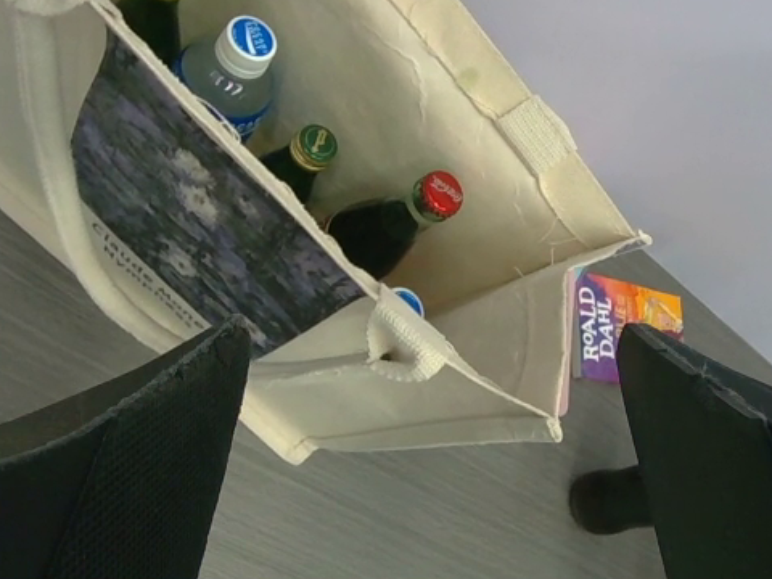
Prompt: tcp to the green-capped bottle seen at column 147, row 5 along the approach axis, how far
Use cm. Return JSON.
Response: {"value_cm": 28}

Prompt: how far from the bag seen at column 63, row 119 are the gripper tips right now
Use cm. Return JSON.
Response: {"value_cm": 26}

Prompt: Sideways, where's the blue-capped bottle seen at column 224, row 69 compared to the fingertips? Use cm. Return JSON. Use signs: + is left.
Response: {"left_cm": 13}

